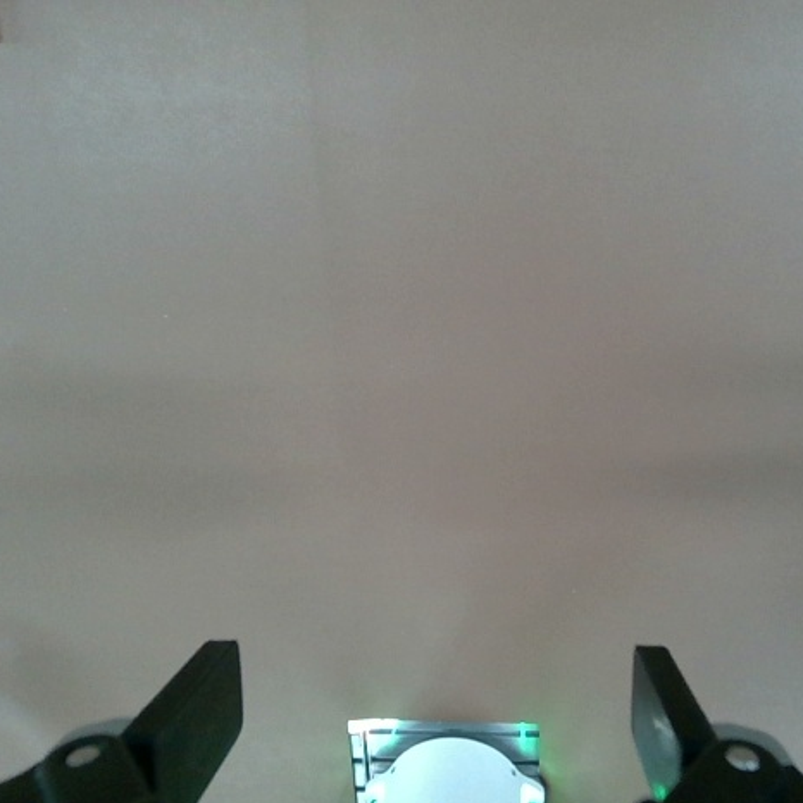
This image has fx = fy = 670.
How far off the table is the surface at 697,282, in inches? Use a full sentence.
Relative to the table, the height of the surface at 697,282 is 0.0 inches.
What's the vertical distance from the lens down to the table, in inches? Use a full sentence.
The lens's height over the table is 21.6 inches.
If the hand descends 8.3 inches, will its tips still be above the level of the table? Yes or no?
yes
